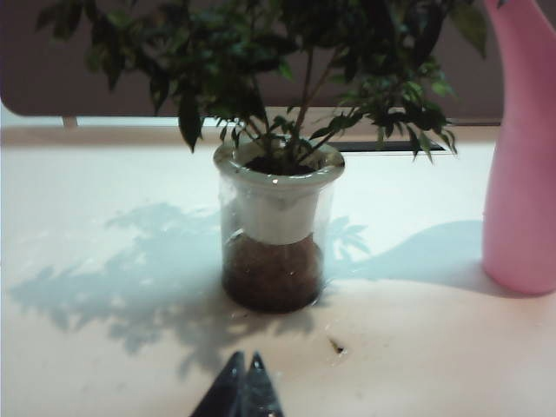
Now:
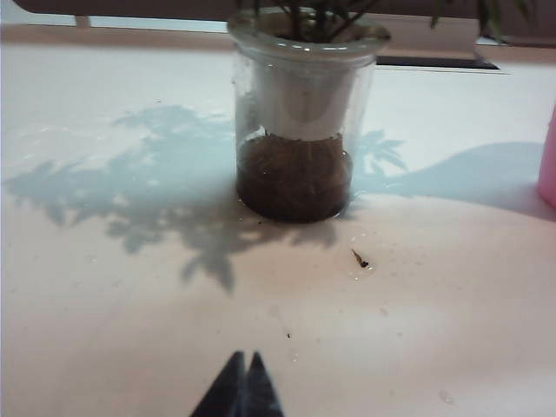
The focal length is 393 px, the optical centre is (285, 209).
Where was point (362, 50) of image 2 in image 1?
[323, 179]
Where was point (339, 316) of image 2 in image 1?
[320, 402]
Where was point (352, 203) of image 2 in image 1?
[325, 290]
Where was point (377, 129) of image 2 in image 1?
[343, 215]
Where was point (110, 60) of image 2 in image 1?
[99, 160]
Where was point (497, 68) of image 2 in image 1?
[443, 149]
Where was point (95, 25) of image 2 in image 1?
[83, 125]
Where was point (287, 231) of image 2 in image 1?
[270, 322]
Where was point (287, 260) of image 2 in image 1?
[272, 350]
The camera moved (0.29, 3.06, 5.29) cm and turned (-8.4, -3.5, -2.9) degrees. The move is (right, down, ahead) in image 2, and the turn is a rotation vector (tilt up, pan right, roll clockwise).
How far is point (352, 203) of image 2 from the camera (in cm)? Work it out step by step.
Match in image 1: (325, 290)
Lens distortion: small
With the camera's turn undone = (325, 290) rotated by (8.4, 3.5, 2.9) degrees = (346, 234)
Disparity in y = 234 − 203 = 31 px
Pixels from centre = 234 − 209 = 25 px
Depth = (focal length × move down − pixels from centre × move ahead) / disparity = (393 × 3.06 − 25 × 5.29) / 31 = (1202.58 − 132.25) / 31 = 1070.33 / 31 = 34.5 cm
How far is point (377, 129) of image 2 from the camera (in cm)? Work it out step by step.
Match in image 1: (343, 215)
Lens distortion: small
With the camera's turn undone = (343, 215) rotated by (8.4, 3.5, 2.9) degrees = (369, 160)
Disparity in y = 160 − 129 = 31 px
Pixels from centre = 160 − 209 = -49 px
Depth = (focal length × move down − pixels from centre × move ahead) / disparity = (393 × 3.06 − (-49) × 5.29) / 31 = (1202.58 − (-259.21)) / 31 = 1461.79 / 31 = 47.2 cm
